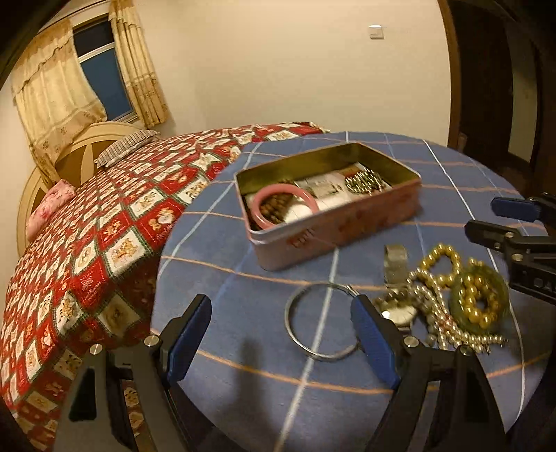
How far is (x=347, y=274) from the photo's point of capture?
185 millimetres

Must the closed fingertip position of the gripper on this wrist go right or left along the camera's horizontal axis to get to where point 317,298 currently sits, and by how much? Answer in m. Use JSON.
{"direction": "right", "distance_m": 0.031}

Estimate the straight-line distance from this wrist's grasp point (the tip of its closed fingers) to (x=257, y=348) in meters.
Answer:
0.047

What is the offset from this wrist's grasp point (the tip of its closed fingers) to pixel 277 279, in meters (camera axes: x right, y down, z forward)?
(-0.002, 0.002, 0.065)

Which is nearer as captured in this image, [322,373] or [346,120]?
[322,373]

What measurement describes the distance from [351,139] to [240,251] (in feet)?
1.196

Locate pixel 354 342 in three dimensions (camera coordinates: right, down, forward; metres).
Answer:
(0.054, 0.074, 0.135)

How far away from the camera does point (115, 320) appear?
0.290 m

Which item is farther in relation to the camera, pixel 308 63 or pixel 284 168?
pixel 308 63

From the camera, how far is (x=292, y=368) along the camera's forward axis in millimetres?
124

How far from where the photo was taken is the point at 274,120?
1665mm

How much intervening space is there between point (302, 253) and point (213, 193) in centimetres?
20.9

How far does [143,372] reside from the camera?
0.051 metres

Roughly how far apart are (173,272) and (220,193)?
6.44 inches

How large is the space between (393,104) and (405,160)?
3.580 ft

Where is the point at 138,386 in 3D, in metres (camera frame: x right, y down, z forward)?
(-0.045, 0.047, 0.045)

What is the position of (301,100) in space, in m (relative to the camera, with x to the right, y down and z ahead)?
(0.163, -1.064, 1.386)

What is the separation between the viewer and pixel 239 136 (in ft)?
1.932

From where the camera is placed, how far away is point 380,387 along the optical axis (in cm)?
10.1

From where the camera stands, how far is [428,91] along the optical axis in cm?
79.1

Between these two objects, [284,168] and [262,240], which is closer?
[262,240]

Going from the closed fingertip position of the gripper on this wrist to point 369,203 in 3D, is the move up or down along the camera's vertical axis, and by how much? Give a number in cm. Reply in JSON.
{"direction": "up", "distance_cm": 6.9}

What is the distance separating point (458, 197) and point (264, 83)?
177.7 cm

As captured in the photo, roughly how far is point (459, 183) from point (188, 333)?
393mm

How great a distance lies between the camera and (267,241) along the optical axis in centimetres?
18.3

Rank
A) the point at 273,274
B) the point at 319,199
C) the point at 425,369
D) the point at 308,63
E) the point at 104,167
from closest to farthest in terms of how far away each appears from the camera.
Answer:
the point at 425,369, the point at 273,274, the point at 319,199, the point at 308,63, the point at 104,167

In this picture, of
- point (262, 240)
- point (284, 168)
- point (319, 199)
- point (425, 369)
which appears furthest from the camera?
point (284, 168)
